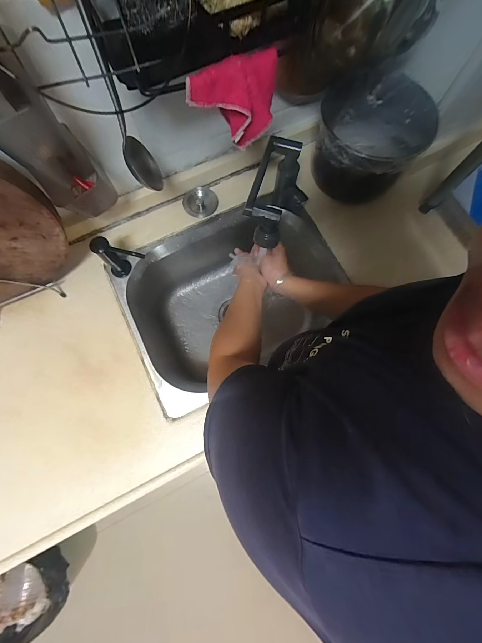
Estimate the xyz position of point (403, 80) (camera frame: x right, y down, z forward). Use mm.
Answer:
(341, -505, 567)

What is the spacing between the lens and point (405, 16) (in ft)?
1.206

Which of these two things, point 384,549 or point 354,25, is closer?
point 384,549

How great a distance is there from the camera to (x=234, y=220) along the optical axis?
68.5cm

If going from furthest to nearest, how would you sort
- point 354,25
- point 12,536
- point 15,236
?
point 12,536 → point 15,236 → point 354,25

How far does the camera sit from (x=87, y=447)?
555 millimetres

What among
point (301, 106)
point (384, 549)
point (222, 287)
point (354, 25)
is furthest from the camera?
point (222, 287)

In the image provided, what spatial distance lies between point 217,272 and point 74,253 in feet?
1.238

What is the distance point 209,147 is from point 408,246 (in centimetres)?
56.4

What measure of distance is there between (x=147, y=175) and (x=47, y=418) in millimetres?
529

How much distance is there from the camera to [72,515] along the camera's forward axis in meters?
0.513

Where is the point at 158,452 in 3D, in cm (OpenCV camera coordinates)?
(-16.4, 26.0, 54.1)

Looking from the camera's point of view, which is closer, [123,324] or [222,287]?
[123,324]

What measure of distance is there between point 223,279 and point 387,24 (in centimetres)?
60.4

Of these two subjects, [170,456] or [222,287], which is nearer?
[170,456]

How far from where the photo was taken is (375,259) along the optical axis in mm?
739

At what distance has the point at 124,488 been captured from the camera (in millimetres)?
524

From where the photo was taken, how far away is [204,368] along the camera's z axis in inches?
30.61

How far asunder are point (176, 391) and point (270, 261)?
13.07 inches

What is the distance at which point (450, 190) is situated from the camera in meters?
0.611

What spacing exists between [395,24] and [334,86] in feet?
0.764

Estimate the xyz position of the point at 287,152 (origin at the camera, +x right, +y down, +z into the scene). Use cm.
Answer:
(9.5, -34.3, 55.1)

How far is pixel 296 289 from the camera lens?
52.3cm
